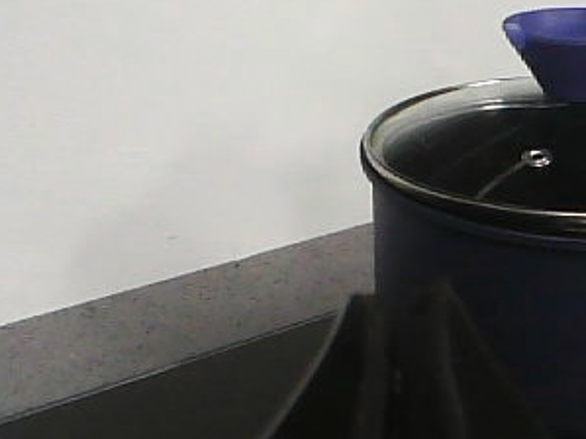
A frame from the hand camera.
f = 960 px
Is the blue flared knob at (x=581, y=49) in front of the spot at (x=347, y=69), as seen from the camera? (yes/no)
Yes

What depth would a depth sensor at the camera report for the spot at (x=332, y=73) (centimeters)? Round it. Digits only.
60

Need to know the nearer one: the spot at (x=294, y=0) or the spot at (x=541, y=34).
spot at (x=541, y=34)

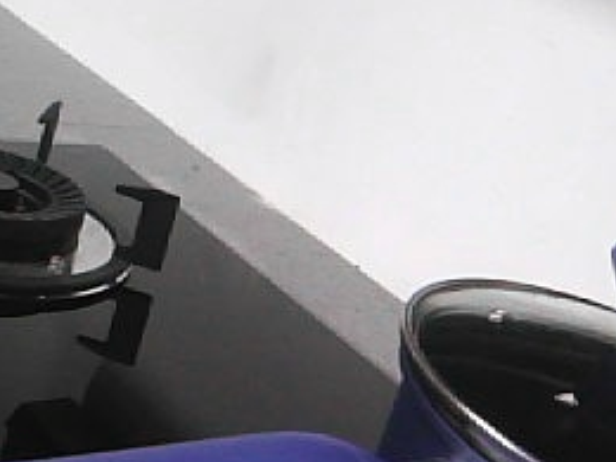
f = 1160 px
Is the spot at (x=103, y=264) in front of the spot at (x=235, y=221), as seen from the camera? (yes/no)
Yes

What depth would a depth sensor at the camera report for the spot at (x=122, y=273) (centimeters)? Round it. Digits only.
66

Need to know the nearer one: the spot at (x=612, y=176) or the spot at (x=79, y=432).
spot at (x=79, y=432)

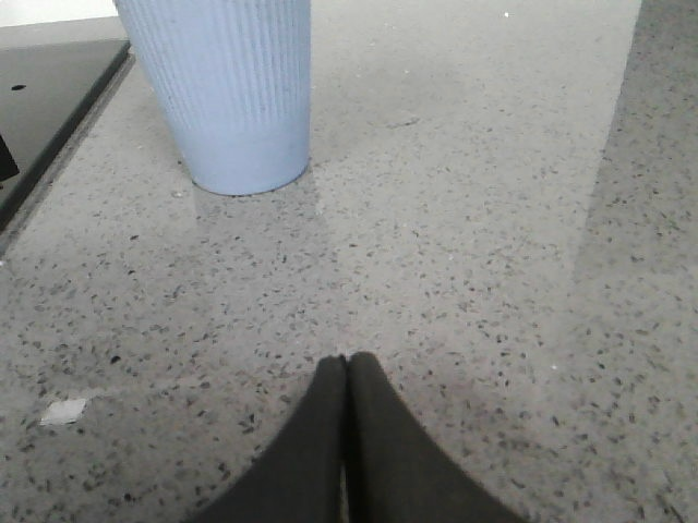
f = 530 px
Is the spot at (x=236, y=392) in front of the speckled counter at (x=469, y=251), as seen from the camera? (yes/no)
Yes

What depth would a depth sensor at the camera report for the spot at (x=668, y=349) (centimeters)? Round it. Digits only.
16

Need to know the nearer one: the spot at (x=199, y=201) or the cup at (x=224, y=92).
cup at (x=224, y=92)

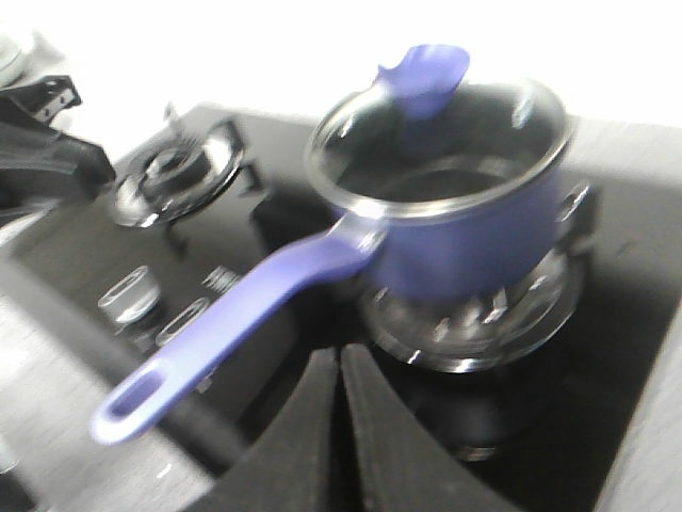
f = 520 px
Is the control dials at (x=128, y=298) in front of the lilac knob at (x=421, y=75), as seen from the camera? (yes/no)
No

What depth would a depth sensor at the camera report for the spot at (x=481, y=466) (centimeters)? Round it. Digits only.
32

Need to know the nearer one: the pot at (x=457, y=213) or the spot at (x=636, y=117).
pot at (x=457, y=213)

